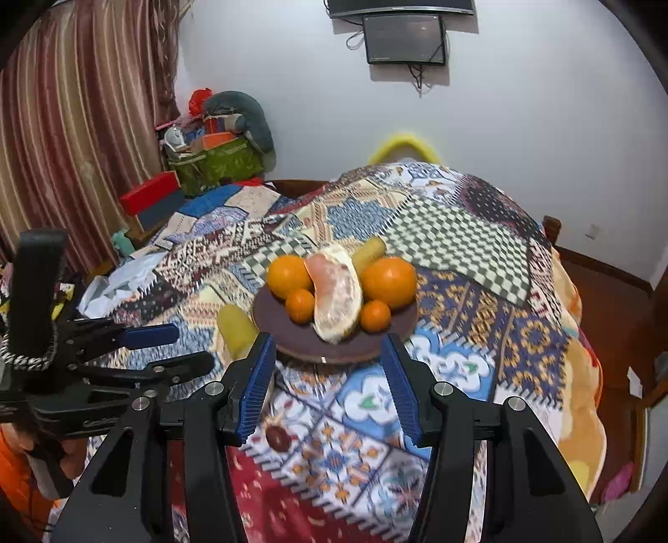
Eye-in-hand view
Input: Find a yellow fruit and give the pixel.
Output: (369, 253)
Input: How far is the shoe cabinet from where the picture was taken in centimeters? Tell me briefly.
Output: I can't spot any shoe cabinet.
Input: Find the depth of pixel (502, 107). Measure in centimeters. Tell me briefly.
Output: Roughly 82.8 cm from the viewpoint.
